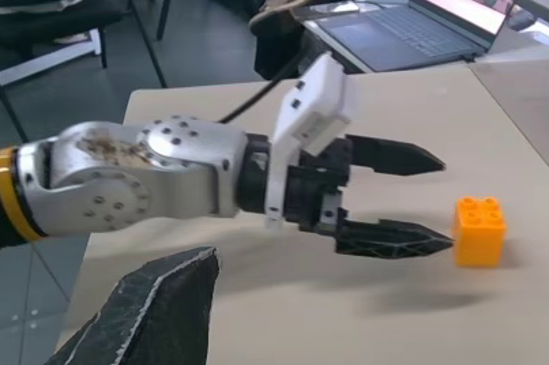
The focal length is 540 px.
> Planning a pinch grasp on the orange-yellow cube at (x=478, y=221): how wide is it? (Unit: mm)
35 mm
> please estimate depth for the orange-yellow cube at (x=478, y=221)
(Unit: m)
0.36 m
